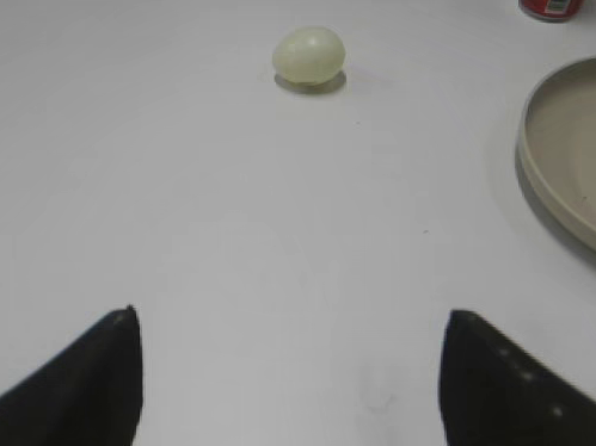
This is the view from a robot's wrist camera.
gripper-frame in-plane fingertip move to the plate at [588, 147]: Right by 21.5 cm; down by 4.1 cm.
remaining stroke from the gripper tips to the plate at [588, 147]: 30.4 cm.
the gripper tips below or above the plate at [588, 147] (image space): Below.
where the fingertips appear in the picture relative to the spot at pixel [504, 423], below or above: Above.
